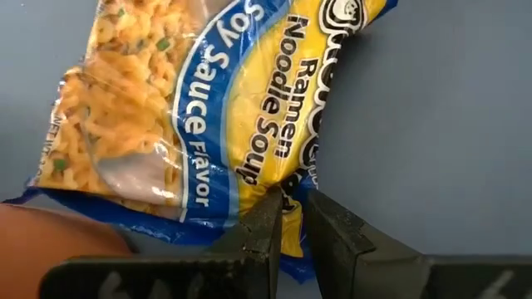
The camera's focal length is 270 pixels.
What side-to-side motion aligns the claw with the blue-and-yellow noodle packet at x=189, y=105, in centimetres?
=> left: 3.8 cm
